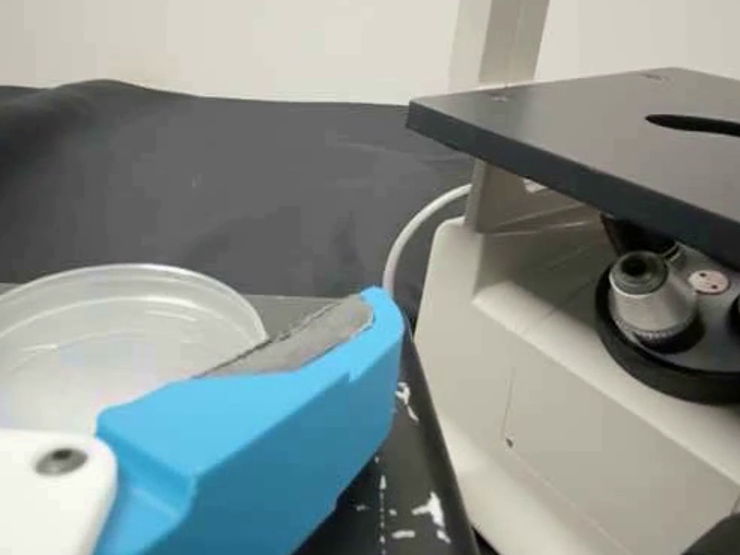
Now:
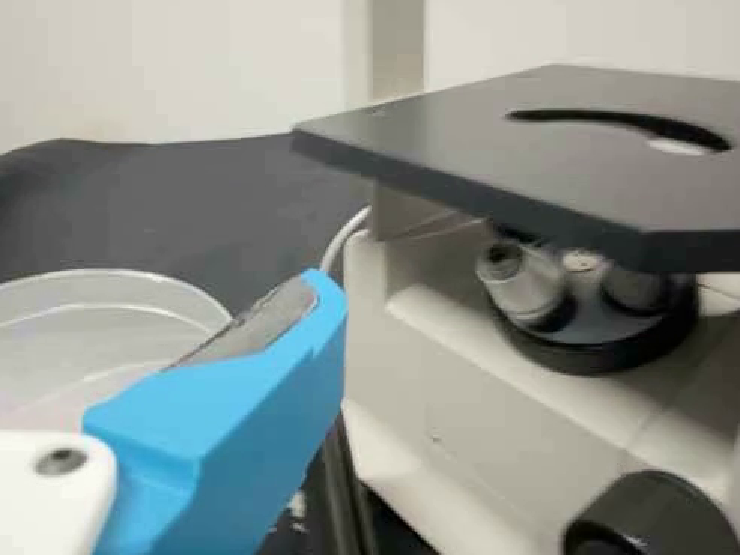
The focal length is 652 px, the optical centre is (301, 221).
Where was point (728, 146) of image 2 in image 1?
out of view
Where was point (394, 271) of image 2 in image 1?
[487, 266]
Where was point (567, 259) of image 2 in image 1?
[694, 279]
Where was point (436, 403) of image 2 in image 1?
[518, 407]
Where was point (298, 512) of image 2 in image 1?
[438, 519]
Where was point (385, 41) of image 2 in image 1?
[505, 21]
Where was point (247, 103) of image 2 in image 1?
[299, 66]
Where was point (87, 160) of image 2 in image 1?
[135, 105]
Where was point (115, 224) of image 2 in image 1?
[163, 175]
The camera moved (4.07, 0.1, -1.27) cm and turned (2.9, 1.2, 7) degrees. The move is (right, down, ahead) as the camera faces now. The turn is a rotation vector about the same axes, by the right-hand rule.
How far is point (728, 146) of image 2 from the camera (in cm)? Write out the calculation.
Same point in image 1: out of view, so can't triangulate
Estimated depth ≈ 23.0 cm
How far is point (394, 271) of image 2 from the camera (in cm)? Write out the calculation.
Same point in image 1: (487, 266)
Lens distortion: small
Without the rotation = (487, 266) rotated by (-2.9, -1.2, -7) degrees = (479, 277)
Parallax in x = 479 - 394 = 85 px
Pixels from centre = 479 - 301 = 178 px
Depth = (focal length · move right - pixels from centre · move ahead) / parallax = (652 · 4.07 - 178 · (-1.27)) / 85 = (2653.64 - (-226.06)) / 85 = 2879.7 / 85 = 33.9 cm
